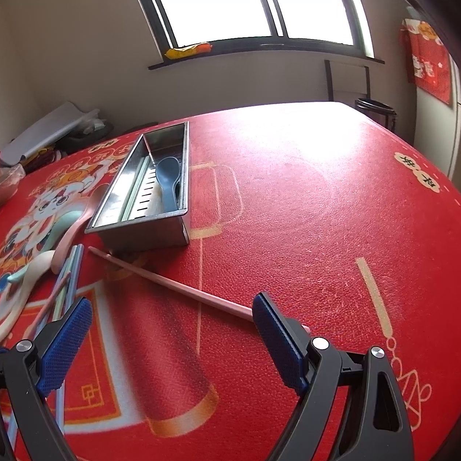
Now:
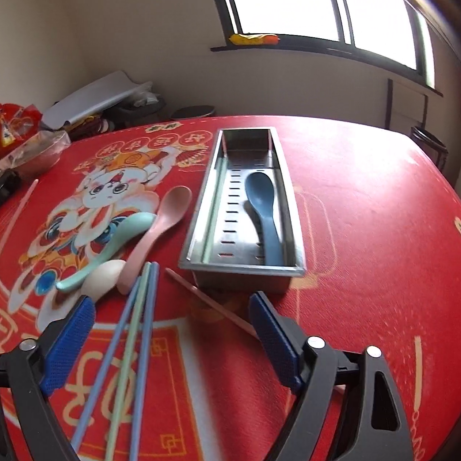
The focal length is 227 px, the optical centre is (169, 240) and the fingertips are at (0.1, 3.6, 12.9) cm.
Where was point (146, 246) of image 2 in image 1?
[72, 232]
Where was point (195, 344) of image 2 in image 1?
[108, 300]
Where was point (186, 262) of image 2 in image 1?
[90, 228]
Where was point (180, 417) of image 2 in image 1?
[96, 366]
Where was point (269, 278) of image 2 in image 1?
[155, 224]
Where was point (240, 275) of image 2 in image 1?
[130, 226]
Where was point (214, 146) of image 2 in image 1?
[134, 146]
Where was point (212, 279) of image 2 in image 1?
[112, 239]
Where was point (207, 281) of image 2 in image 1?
[112, 244]
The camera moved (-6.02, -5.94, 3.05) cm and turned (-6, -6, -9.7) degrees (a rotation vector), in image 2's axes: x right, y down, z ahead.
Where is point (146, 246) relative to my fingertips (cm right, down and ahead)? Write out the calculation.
In image 1: (72, 232)
Lens distortion: small
Without the rotation = (72, 232) rotated by (6, 6, 9.7) degrees = (102, 195)
Parallax in y = 195 - 246 = -51 px
Pixels from centre = 195 - 240 = -45 px
Depth = (focal length · move down - pixels from centre · move ahead) / parallax = (227 · (-5.94) - (-45) · 3.05) / (-51) = (-1348.38 - (-137.25)) / (-51) = -1211.13 / (-51) = 23.7 cm
Right of the camera = (x - centre x) · depth / focal length = (146 - 169) · 23.7 / 227 = -2.4 cm
Down from the camera = (y - centre y) · depth / focal length = (246 - 240) · 23.7 / 227 = 0.6 cm
From the fingertips = (right, down, depth) - fingertips = (-2.4, 0.6, 23.7) - (0.1, 3.6, 12.9) = (-2.5, -3.0, 10.8) cm
Between the fingers? no
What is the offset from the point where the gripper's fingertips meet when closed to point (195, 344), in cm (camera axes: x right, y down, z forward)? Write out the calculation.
In image 1: (108, 300)
Lens distortion: too large to triangulate
Estimated depth ≈ 16.6 cm
Right of the camera ≈ 2.1 cm
Down from the camera ≈ 8.3 cm
From the fingertips = (right, down, depth) - fingertips = (2.1, 8.3, 16.6) - (0.1, 3.6, 12.9) = (2.0, 4.7, 3.7) cm
Between the fingers? no
